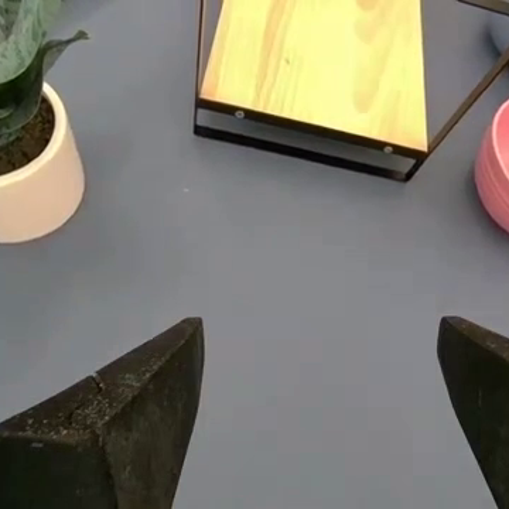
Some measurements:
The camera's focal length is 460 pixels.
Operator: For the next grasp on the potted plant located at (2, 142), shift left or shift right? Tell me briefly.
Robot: Measured against the claw, the potted plant located at (2, 142) lies left.
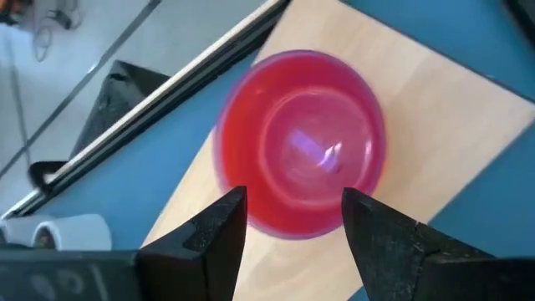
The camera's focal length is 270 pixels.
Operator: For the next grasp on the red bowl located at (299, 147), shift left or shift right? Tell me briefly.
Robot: Measured against the claw, the red bowl located at (299, 147) lies right.
